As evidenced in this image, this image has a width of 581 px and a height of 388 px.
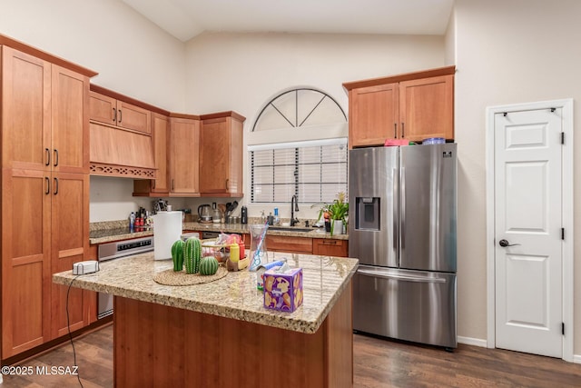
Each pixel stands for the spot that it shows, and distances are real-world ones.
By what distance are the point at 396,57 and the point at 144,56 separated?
3.38 meters

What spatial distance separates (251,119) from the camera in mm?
4223

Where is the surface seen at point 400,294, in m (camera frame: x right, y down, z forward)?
(1.01, 0.92, 2.60)

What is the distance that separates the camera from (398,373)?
216 cm

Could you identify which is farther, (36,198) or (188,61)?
(188,61)

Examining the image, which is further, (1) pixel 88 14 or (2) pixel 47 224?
(1) pixel 88 14

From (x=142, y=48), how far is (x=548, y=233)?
5.08 m

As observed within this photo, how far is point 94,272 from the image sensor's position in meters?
1.48

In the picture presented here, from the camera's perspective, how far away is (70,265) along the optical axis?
2574mm

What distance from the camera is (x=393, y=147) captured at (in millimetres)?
2629

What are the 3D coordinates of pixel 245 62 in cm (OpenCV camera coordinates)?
(-68, -199, 428)

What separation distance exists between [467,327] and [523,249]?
86cm

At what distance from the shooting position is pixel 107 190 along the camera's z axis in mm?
3467

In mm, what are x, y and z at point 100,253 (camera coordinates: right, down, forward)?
(-1892, 596, 2822)

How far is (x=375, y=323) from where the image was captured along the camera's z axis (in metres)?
2.68

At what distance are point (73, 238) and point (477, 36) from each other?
415cm

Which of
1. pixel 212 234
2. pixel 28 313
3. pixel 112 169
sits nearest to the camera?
pixel 28 313

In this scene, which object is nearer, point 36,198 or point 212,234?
point 36,198

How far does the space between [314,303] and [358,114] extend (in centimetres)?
239

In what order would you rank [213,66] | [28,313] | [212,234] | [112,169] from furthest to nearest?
[213,66] > [212,234] > [112,169] > [28,313]

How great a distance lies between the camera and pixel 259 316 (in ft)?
3.24

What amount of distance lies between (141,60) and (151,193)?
6.11ft

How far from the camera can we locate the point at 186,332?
1.47m
